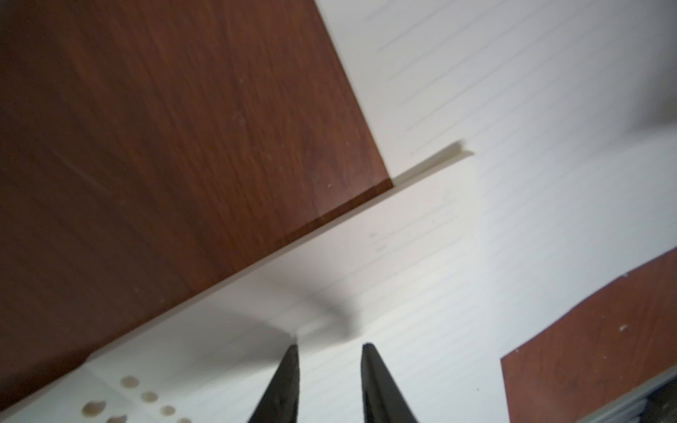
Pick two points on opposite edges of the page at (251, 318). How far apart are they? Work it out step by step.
True span ≈ 15.1 cm
Edge pixels: (124, 336), (481, 288)
Apparent span = √((481 - 124)² + (336 - 288)²) = 360 px
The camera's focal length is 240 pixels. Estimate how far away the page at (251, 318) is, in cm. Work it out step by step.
Depth = focal length · true span / apparent span = 240 · 15.1 / 360 = 10.1 cm
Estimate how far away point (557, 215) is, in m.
0.111
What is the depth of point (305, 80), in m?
0.069
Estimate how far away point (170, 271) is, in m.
0.080
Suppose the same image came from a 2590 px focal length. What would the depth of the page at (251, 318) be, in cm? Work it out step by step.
Depth = focal length · true span / apparent span = 2590 · 15.1 / 360 = 108.6 cm
